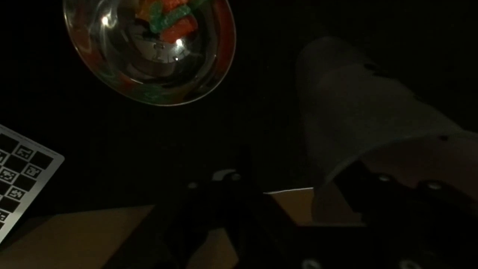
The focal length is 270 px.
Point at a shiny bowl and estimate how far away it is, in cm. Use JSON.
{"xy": [149, 74], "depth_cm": 23.3}
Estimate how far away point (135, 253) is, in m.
0.081
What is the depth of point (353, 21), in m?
0.255
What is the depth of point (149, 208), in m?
0.406
